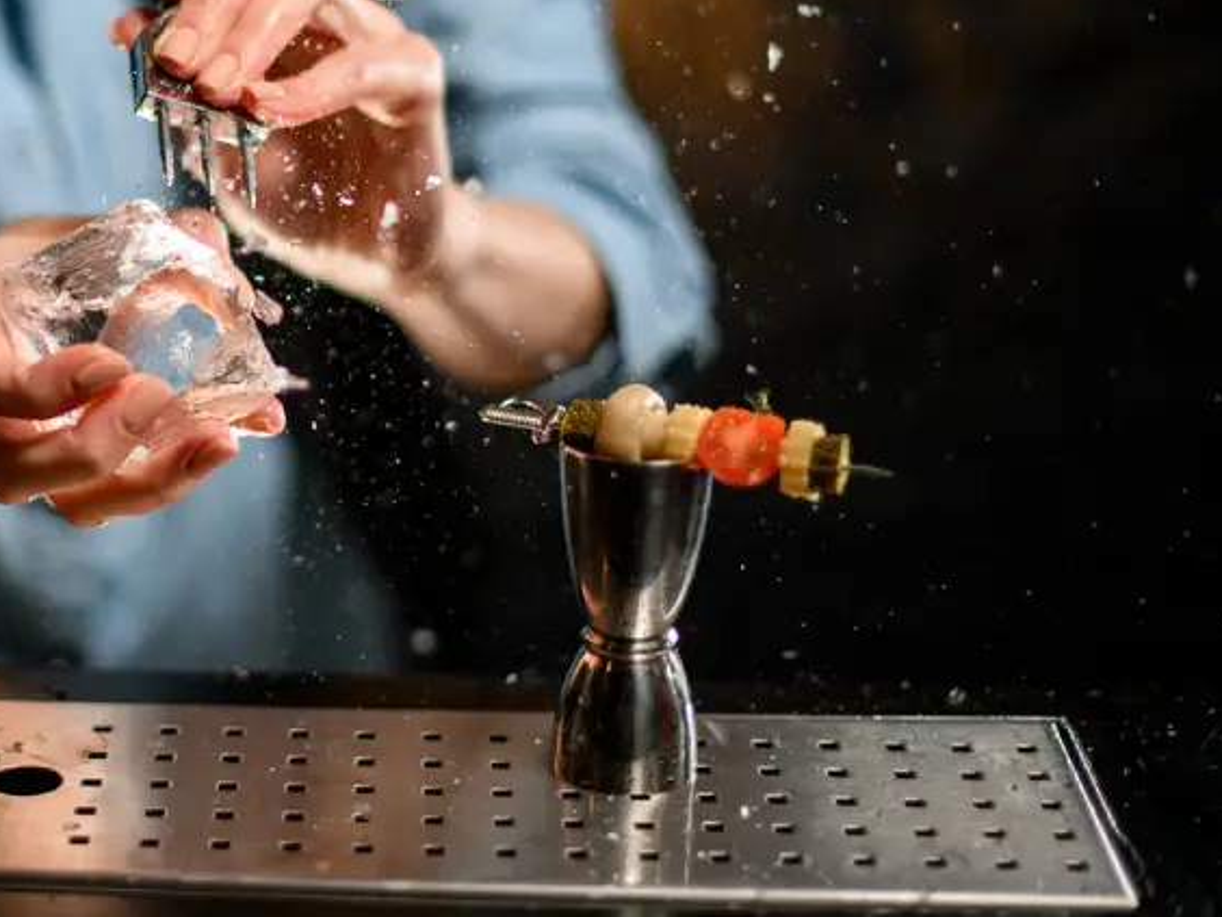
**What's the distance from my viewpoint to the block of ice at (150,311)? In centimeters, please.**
98.3 centimeters.

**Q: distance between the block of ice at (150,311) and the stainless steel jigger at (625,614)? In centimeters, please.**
14.3 centimeters.

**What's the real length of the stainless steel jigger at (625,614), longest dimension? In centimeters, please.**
9.6 centimeters.

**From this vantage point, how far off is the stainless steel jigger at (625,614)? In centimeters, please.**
94.6 centimeters.

